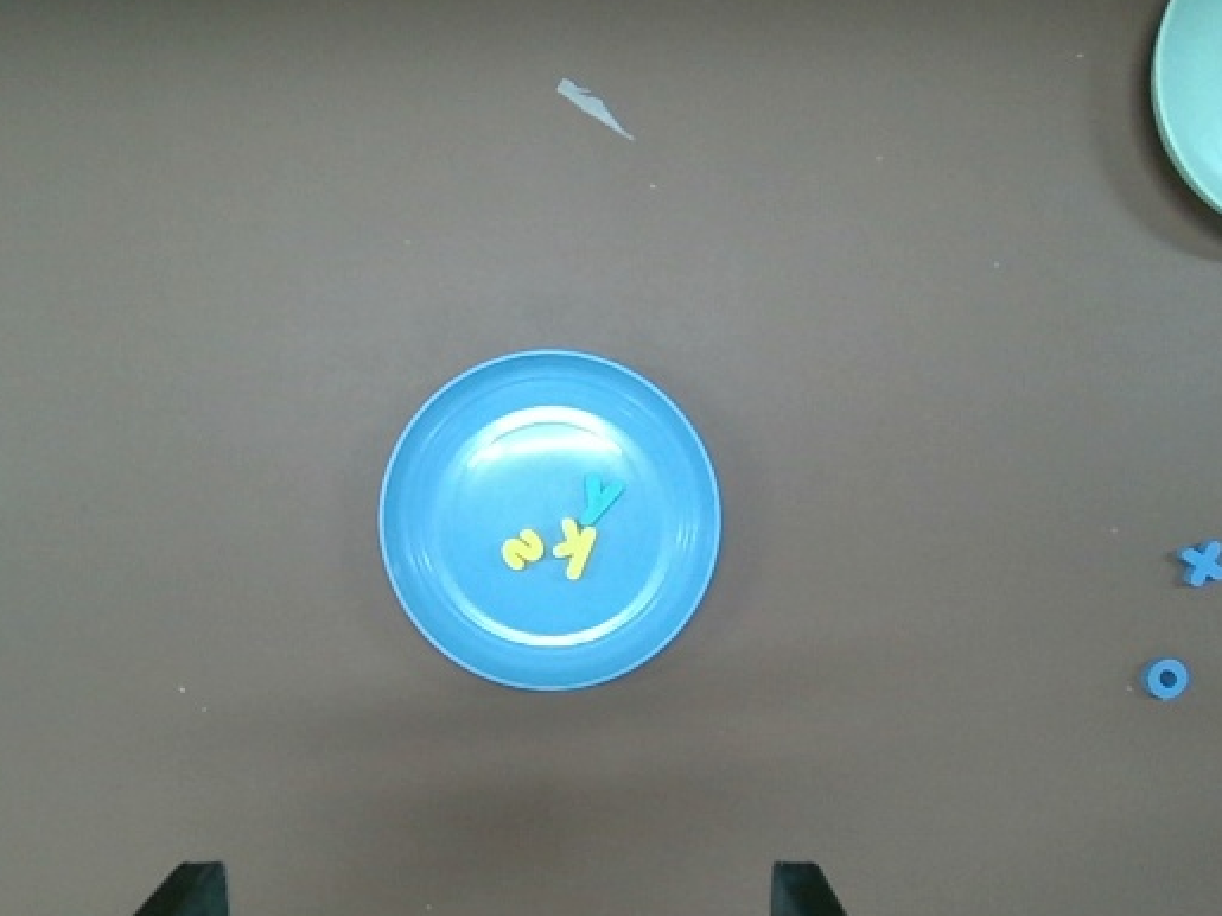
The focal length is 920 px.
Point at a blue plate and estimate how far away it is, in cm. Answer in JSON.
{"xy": [549, 501], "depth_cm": 55.0}
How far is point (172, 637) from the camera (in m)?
0.560
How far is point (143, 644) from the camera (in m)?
0.560
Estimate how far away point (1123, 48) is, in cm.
54.5
